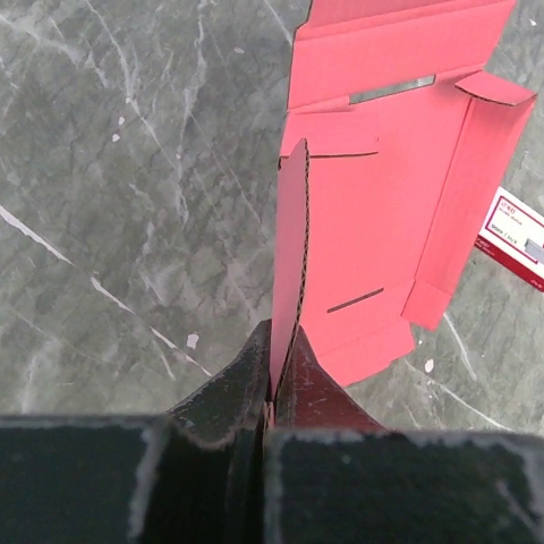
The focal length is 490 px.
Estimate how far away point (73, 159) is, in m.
0.268
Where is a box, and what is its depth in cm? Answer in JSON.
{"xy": [519, 238], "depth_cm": 31.1}
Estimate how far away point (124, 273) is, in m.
0.265
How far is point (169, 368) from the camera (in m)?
0.264
